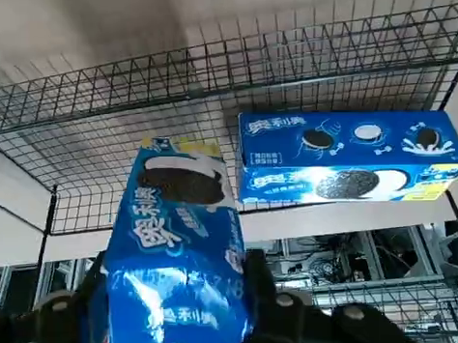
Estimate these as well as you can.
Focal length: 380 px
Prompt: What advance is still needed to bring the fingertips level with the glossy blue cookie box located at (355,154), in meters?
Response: 0.132

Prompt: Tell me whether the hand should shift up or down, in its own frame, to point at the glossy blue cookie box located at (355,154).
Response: up

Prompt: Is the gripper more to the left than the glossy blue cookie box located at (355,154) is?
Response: yes

